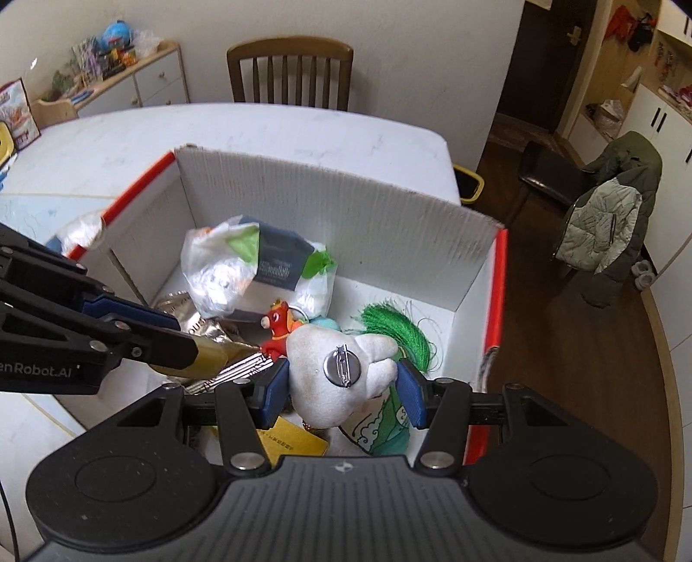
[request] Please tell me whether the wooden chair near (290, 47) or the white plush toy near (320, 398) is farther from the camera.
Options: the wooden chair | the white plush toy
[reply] the wooden chair
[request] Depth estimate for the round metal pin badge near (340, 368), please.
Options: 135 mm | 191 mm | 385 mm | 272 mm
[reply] 135 mm
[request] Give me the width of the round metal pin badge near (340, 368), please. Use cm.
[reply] 1.7 cm
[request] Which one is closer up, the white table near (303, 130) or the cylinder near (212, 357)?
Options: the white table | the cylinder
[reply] the cylinder
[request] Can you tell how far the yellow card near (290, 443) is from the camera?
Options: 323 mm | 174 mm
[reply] 174 mm
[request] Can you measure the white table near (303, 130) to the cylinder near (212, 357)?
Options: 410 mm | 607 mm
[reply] 410 mm
